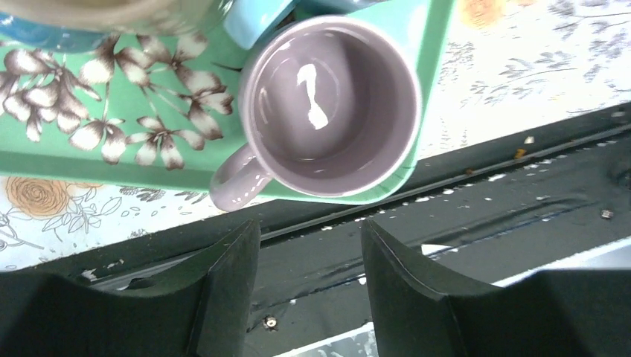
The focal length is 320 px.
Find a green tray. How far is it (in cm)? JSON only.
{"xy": [84, 132], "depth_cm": 22.0}
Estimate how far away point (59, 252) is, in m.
0.249
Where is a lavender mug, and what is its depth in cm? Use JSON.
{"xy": [330, 87], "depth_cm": 22.8}
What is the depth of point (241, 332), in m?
0.115
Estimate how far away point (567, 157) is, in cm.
29.8
